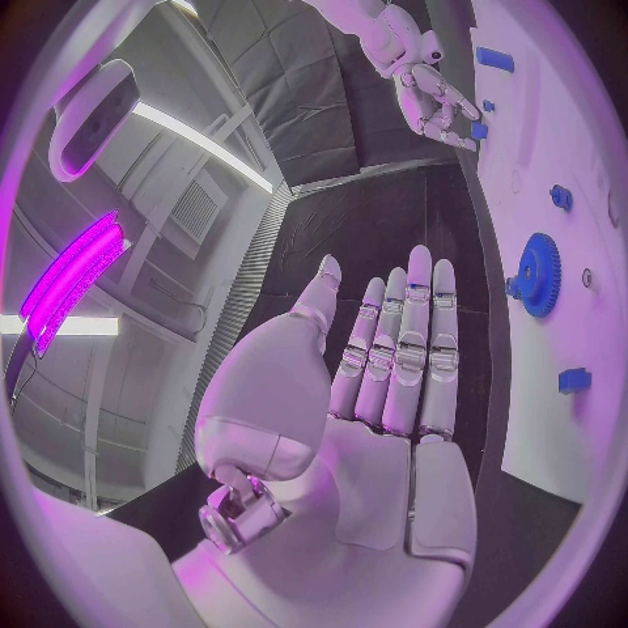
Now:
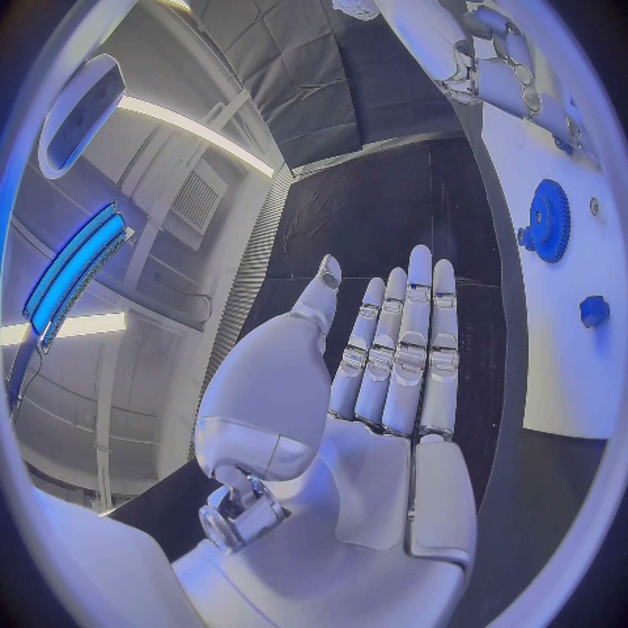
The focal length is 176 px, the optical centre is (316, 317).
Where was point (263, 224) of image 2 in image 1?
[260, 239]
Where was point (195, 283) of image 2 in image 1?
[190, 292]
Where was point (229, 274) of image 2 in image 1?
[225, 286]
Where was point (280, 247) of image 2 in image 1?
[276, 264]
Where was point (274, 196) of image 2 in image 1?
[272, 212]
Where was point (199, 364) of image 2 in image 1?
[190, 374]
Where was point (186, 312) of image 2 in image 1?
[180, 320]
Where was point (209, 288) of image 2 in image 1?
[204, 299]
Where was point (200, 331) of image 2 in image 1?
[193, 342]
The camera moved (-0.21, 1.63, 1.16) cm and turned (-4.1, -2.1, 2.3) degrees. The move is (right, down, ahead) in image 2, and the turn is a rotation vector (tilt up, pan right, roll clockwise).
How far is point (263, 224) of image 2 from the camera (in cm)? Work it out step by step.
Same point in image 1: (260, 239)
Lens distortion: too large to triangulate
Depth ≈ 153.2 cm
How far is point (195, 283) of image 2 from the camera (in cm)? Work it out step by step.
Same point in image 1: (190, 292)
Lens distortion: too large to triangulate
Depth ≈ 169.5 cm
